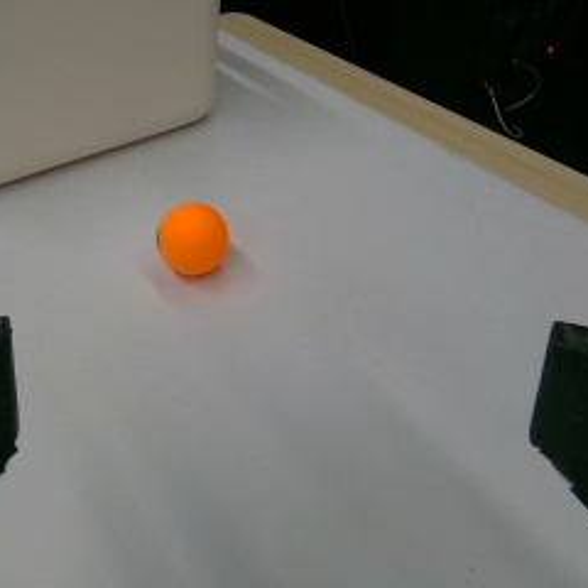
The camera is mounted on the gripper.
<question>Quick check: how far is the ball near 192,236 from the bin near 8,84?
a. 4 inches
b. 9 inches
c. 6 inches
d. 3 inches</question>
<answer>c</answer>
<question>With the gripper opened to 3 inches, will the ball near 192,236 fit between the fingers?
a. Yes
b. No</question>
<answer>a</answer>
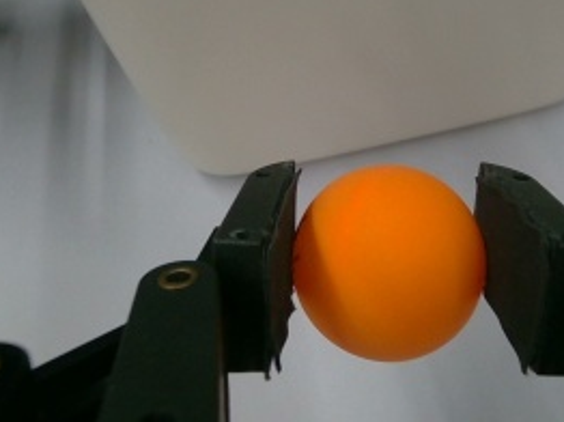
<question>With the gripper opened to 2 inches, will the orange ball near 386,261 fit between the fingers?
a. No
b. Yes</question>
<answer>b</answer>
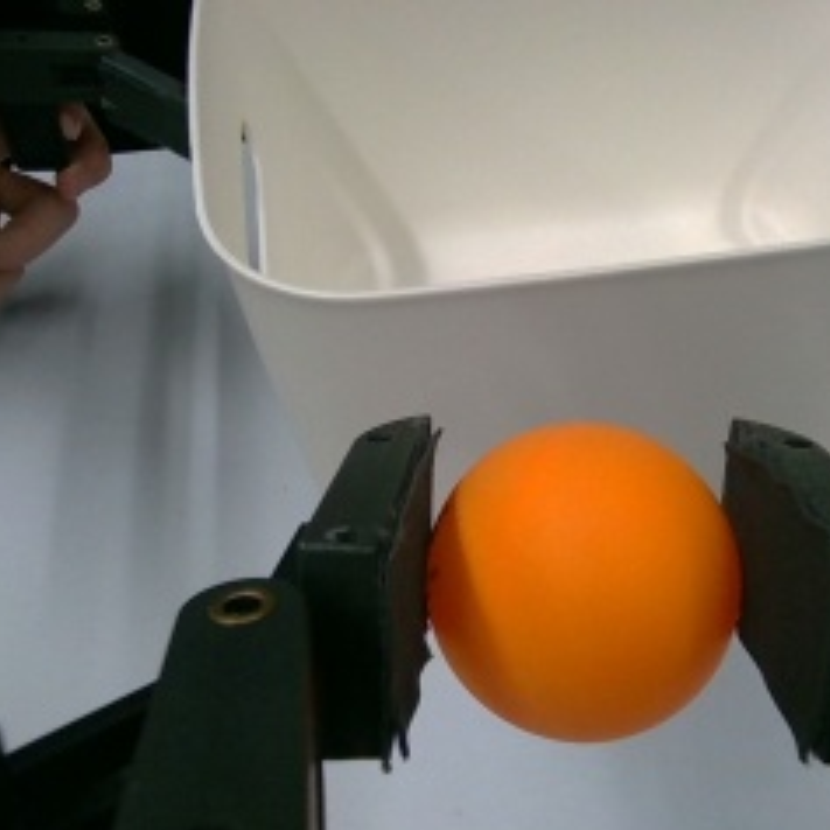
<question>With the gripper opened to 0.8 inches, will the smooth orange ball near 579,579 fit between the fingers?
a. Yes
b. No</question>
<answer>b</answer>
